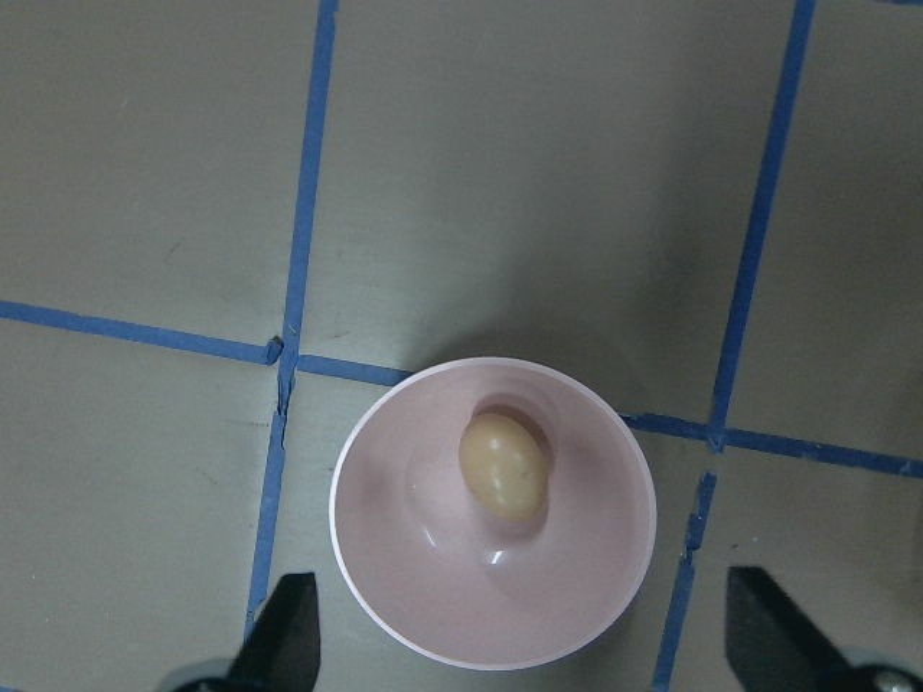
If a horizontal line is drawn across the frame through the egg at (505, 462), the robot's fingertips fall below it.
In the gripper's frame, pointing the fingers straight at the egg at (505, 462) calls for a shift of 0.8 centimeters to the right and 2.1 centimeters down.
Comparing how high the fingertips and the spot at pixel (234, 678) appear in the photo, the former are higher.
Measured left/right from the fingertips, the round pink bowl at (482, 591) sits 0.3 centimeters to the left.
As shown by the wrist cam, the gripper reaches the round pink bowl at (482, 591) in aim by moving down.
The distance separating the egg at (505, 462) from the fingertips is 18.4 centimeters.
